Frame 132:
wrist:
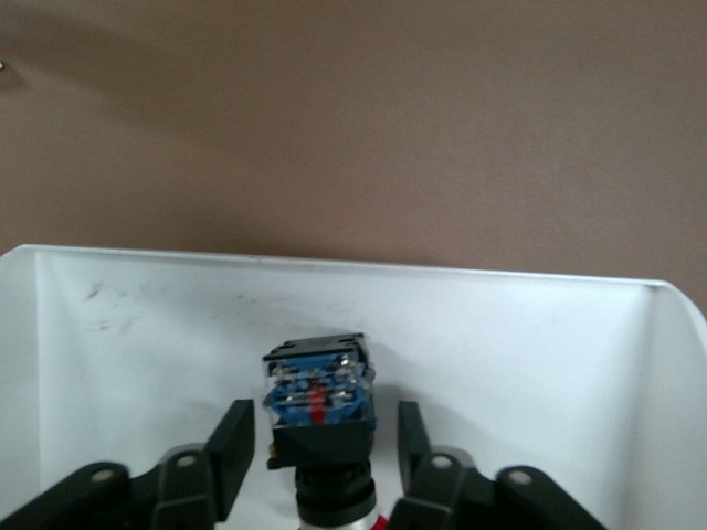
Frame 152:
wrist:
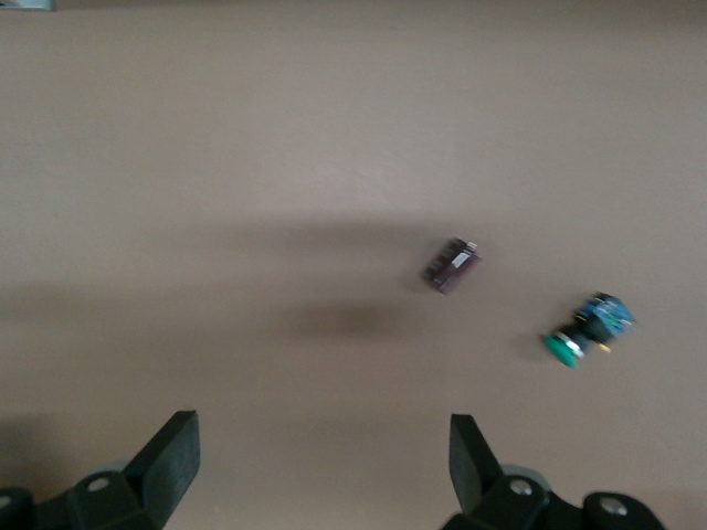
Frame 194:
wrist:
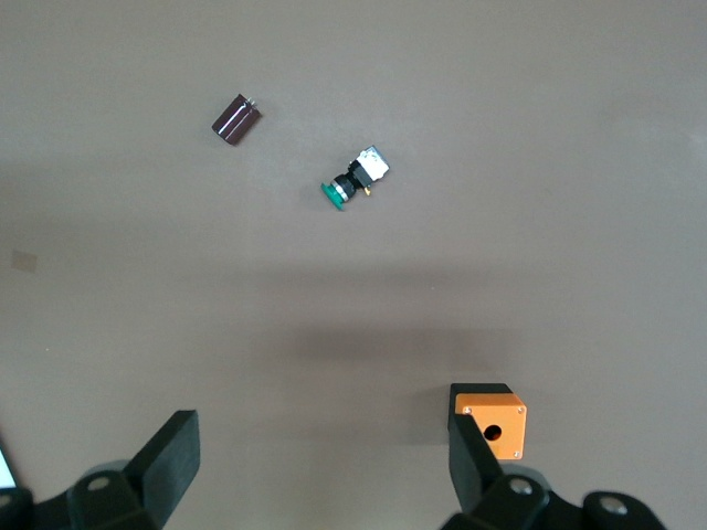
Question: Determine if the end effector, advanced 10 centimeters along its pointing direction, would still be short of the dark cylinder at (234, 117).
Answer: yes

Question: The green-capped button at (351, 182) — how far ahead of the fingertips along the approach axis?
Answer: 35.2 centimeters in the pointing direction.

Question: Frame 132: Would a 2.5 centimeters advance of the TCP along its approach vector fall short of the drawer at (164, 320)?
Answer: yes

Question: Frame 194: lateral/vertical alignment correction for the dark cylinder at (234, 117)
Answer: Shift it 12.4 centimeters left and 19.0 centimeters up.

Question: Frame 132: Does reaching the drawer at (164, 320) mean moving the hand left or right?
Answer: That's left.

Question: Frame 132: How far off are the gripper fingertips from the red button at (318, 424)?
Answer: 1.0 centimeters from the fingertips.

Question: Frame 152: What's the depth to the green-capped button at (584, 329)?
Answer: The depth is 42.3 centimeters.

